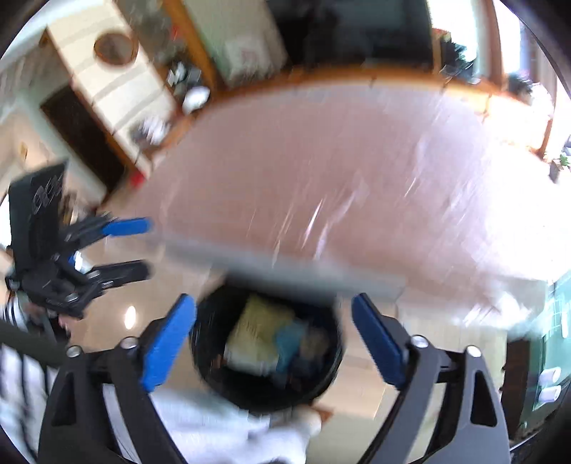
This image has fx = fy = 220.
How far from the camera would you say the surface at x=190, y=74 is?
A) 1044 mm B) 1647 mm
B
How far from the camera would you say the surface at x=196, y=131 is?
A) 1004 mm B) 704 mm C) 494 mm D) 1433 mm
C
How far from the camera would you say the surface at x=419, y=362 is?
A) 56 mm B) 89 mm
A
